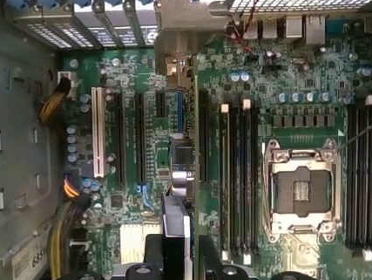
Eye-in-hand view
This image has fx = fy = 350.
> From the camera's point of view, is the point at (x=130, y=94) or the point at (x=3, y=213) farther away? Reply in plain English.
Between the point at (x=130, y=94) and the point at (x=3, y=213), the one that lies farther from the camera is the point at (x=130, y=94).
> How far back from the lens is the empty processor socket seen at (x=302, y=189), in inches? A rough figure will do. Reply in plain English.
The empty processor socket seen at (x=302, y=189) appears at a camera distance of 14 in.
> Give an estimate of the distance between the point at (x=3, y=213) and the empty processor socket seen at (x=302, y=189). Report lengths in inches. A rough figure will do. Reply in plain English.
Measured point to point, the point at (x=3, y=213) and the empty processor socket seen at (x=302, y=189) are 11 in apart.
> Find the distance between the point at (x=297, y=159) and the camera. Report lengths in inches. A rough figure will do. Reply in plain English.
The point at (x=297, y=159) sits 14 in from the camera.
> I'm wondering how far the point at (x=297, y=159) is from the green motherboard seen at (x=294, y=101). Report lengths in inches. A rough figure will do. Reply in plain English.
In the real scene, the green motherboard seen at (x=294, y=101) and the point at (x=297, y=159) are separated by 2 in, point to point.
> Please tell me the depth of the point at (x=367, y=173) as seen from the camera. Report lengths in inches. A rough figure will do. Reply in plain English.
Relative to the camera, the point at (x=367, y=173) sits at a depth of 14 in.
